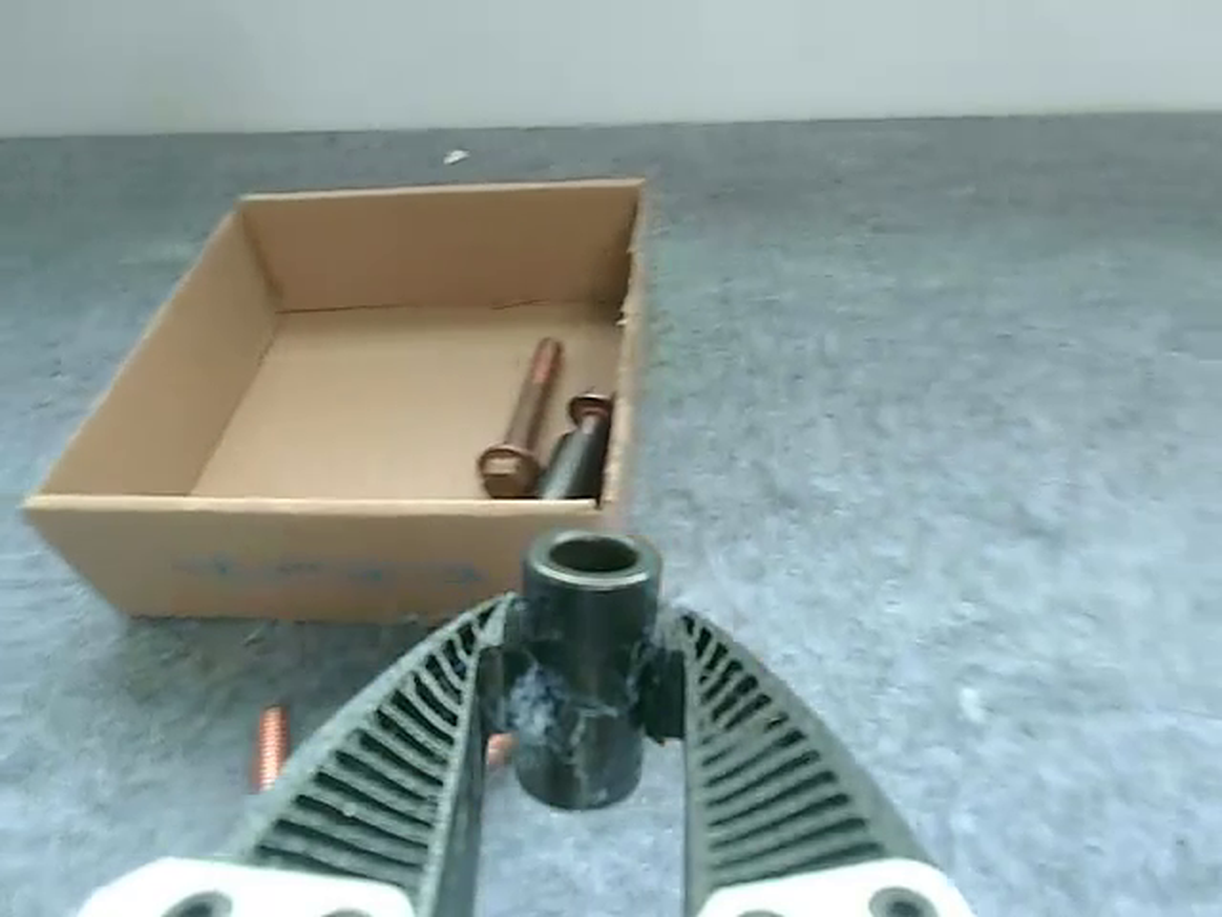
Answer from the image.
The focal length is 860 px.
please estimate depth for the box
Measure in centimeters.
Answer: Roughly 30.4 cm
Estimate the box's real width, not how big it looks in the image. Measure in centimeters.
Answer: Roughly 15.9 cm
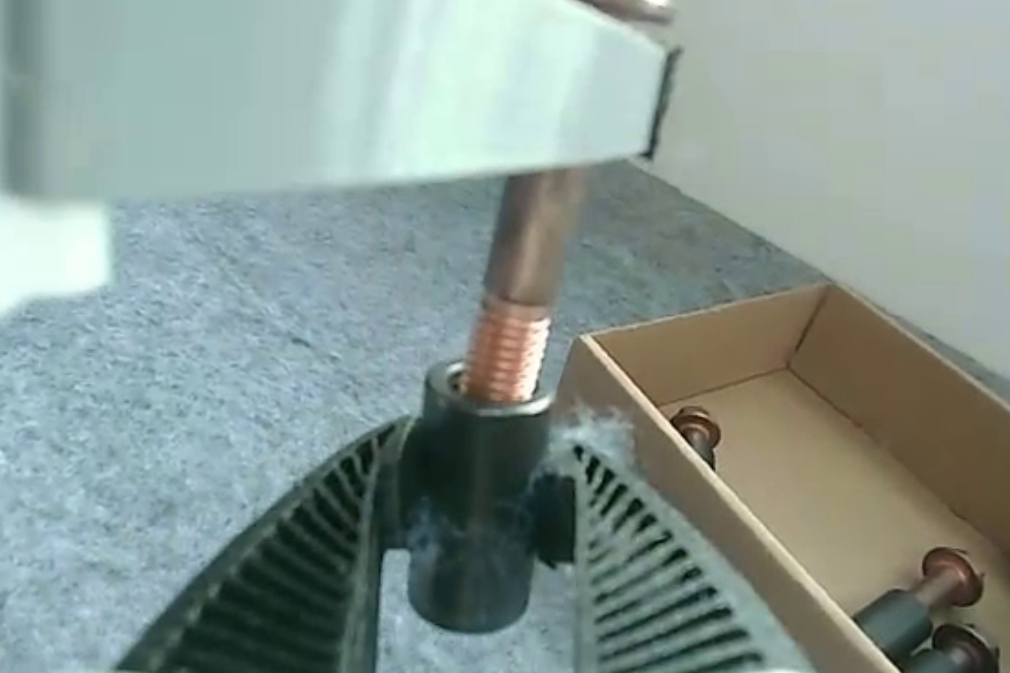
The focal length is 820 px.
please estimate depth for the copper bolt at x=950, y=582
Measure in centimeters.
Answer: Roughly 29.0 cm
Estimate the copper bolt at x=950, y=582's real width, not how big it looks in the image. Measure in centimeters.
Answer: Roughly 2.0 cm
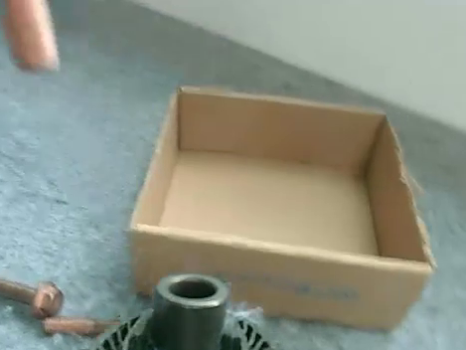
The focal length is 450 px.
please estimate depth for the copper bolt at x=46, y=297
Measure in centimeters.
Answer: Roughly 24.5 cm
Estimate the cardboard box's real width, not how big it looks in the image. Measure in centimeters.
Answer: Roughly 15.8 cm
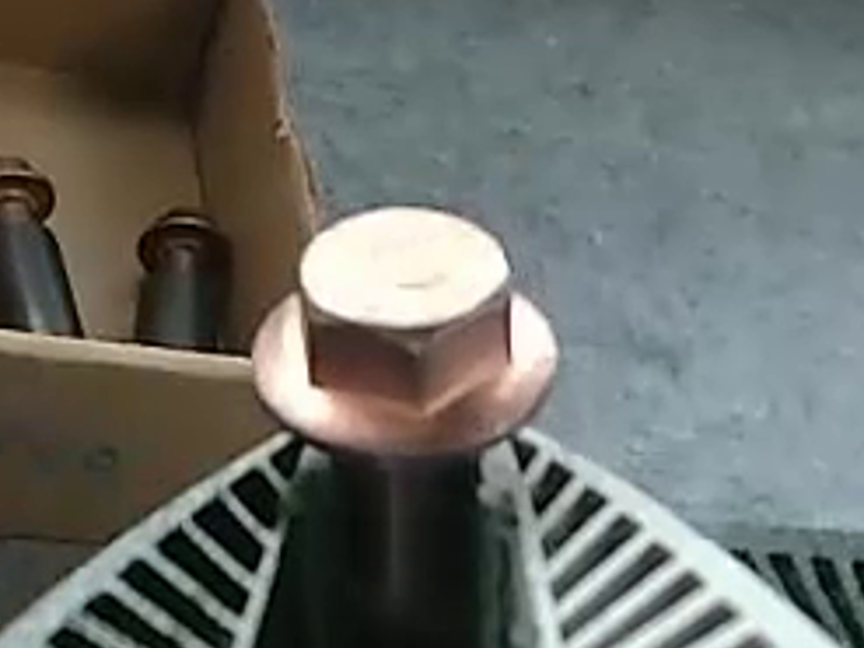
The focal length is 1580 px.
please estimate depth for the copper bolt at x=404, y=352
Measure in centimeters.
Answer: Roughly 10.3 cm
